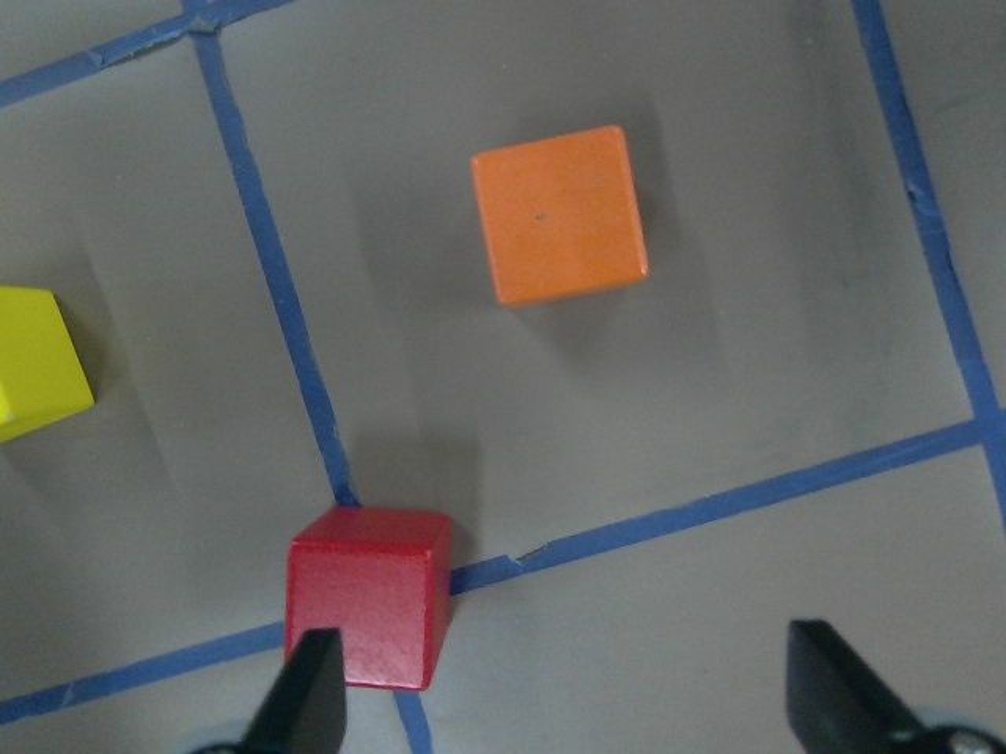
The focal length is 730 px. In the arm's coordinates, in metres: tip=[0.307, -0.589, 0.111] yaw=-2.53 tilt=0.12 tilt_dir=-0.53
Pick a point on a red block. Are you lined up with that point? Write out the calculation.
Red block: pixel (368, 569)
Going straight down, the gripper lands at: (556, 529)
Offset right in the picture ≈ -0.062 m
Offset up in the picture ≈ -0.003 m
Picture right, in the arm's axes = (cos(yaw), sin(yaw)) = (cos(-2.53), sin(-2.53)) = (-0.819, -0.574)
Picture up, in the arm's axes = (-sin(yaw), cos(yaw)) = (0.574, -0.819)
Move = offset right × picture right + offset up × picture up = -0.062 × (-0.819, -0.574) + (-0.003) × (0.574, -0.819) = (0.049, 0.038) m
New position = tip + move = (0.307, -0.589) + (0.049, 0.038) = (0.356, -0.551) m
Distance to move = √(0.049² + 0.038²) = 0.062 m
Lined up (within 0.02 m)? 0.062 ≥ 0.02, so no
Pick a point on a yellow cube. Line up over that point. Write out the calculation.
Yellow cube: pixel (43, 384)
Going straight down, the gripper lands at: (556, 529)
Offset right in the picture ≈ -0.185 m
Offset up in the picture ≈ 0.060 m
Picture right, in the arm's axes = (cos(yaw), sin(yaw)) = (cos(-2.53), sin(-2.53)) = (-0.819, -0.574)
Picture up, in the arm's axes = (-sin(yaw), cos(yaw)) = (0.574, -0.819)
Move = offset right × picture right + offset up × picture up = -0.185 × (-0.819, -0.574) + 0.060 × (0.574, -0.819) = (0.186, 0.057) m
New position = tip + move = (0.307, -0.589) + (0.186, 0.057) = (0.493, -0.532) m
Distance to move = √(0.186² + 0.057²) = 0.195 m
Already lined up (within 0.02 m)? 0.195 ≥ 0.02, so no
